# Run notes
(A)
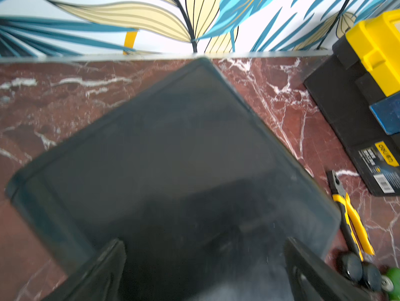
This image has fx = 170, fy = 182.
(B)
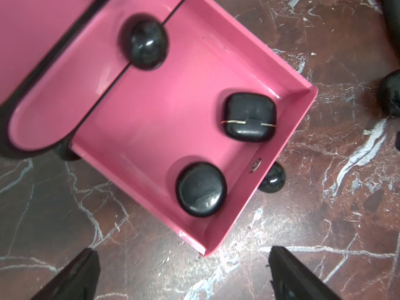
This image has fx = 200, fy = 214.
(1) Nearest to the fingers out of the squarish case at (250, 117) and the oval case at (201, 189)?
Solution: oval case
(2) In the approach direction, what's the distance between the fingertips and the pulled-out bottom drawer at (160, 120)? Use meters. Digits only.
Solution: 0.127
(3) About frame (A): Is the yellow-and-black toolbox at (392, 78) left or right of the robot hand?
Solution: right
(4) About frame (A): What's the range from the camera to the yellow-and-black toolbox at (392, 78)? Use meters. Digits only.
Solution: 0.308
